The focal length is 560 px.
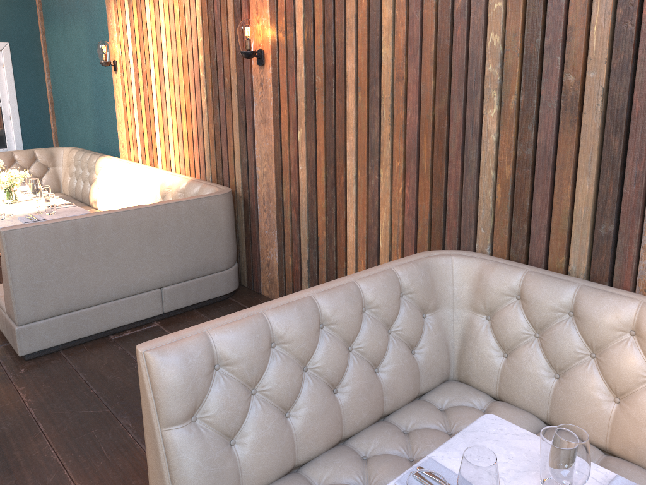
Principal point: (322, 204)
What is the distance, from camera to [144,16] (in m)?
5.29

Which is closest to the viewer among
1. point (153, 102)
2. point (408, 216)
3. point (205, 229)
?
point (408, 216)

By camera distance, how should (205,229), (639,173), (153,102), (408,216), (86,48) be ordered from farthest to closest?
(86,48) → (153,102) → (205,229) → (408,216) → (639,173)

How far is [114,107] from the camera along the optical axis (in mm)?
6389

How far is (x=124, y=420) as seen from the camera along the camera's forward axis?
9.44ft

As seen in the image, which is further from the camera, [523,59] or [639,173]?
[523,59]

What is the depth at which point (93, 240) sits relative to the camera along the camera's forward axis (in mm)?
3627

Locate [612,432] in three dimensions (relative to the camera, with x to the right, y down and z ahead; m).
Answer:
(1.11, 0.87, 2.13)

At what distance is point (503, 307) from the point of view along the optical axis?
2520 millimetres

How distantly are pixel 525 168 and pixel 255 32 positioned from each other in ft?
7.09

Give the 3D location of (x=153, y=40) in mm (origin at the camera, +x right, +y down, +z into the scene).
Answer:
(-1588, -1537, 5233)

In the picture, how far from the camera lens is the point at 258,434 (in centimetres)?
195

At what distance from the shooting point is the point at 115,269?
12.3 feet

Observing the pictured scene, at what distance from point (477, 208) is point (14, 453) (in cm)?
253

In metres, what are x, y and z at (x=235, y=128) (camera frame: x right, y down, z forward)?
(-0.69, -0.60, 4.39)

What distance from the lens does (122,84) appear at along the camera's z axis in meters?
5.95

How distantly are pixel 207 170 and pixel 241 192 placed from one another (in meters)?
0.53

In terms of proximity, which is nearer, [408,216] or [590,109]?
[590,109]

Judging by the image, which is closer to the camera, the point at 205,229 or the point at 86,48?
the point at 205,229

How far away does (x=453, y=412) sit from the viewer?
2378mm

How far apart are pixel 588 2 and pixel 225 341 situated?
6.39 ft

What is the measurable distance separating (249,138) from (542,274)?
251cm

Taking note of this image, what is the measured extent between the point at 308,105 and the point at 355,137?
1.57ft
